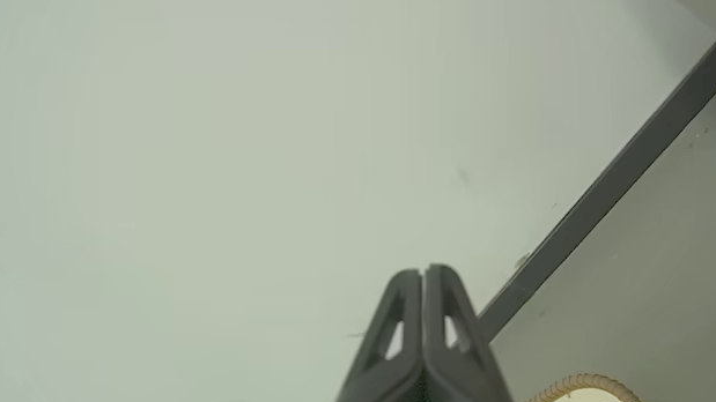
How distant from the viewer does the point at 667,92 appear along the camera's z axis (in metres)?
0.595

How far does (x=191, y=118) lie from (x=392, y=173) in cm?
20.3

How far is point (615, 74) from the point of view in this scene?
574mm

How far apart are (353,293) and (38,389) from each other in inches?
16.65

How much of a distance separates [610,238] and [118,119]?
51.7 centimetres

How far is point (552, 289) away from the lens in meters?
0.682

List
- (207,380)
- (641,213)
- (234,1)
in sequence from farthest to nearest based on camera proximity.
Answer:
(207,380) → (641,213) → (234,1)

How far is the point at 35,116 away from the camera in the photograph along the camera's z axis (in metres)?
0.524

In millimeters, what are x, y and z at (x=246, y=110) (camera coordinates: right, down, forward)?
(-100, -82, 546)

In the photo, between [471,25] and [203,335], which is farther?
[203,335]

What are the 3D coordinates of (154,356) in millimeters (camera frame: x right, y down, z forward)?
(-256, 196, 727)

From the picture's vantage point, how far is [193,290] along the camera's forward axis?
67.0 centimetres

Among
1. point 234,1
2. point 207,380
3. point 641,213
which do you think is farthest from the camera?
point 207,380

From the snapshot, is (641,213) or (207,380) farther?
(207,380)

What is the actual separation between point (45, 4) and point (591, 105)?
0.496 metres

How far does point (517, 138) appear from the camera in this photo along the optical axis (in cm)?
60.3

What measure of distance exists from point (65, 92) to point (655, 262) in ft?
1.886

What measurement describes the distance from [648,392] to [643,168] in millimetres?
251

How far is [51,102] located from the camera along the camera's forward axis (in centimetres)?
52.0

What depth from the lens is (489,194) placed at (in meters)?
0.643

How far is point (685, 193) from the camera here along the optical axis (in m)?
0.567

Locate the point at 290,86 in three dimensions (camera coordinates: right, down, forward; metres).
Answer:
(-0.059, -0.103, 0.539)

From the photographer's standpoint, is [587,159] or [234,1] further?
[587,159]
